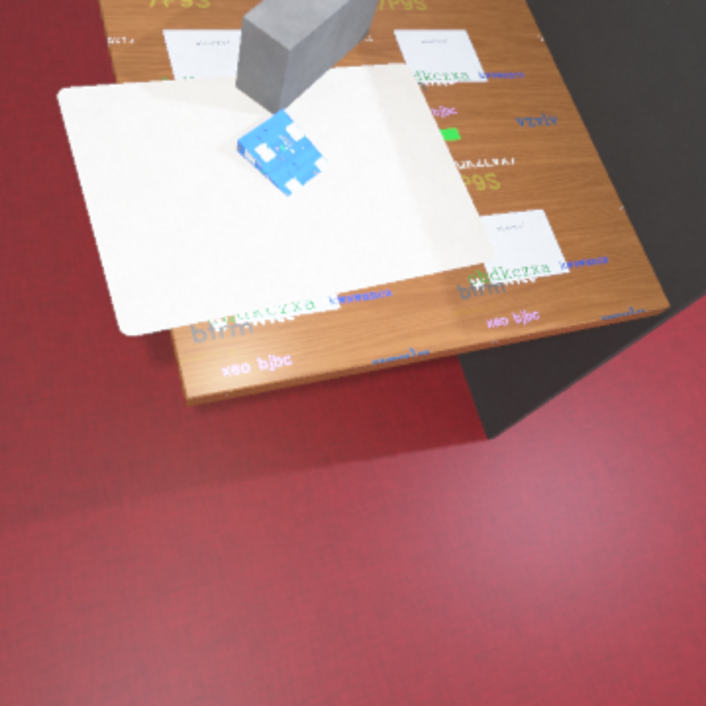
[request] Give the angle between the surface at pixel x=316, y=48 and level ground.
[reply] 90 deg.
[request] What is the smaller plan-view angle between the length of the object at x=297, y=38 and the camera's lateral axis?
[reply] 56 deg.
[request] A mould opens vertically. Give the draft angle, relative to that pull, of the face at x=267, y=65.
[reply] 0 deg.
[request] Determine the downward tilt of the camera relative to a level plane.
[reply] 63 deg.
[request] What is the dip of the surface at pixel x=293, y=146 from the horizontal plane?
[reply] 13 deg.
